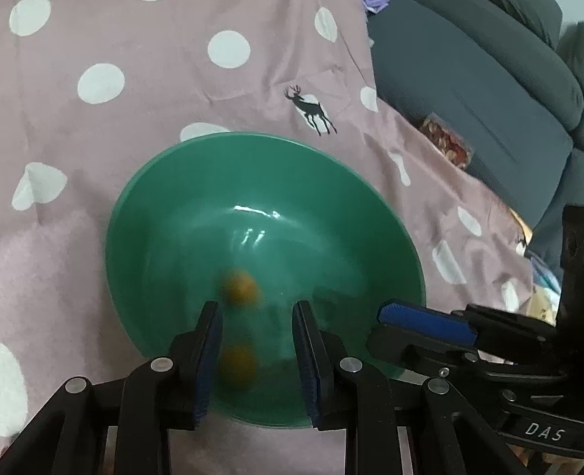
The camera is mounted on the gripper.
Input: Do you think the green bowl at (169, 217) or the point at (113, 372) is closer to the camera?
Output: The point at (113, 372)
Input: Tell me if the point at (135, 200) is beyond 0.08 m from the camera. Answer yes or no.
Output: Yes
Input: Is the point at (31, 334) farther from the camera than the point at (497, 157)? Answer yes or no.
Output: No
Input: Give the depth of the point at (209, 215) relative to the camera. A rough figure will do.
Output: 0.24 m
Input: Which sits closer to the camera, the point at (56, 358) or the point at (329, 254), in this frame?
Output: The point at (56, 358)
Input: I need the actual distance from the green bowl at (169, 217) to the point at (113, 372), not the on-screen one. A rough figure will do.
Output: 0.12 m
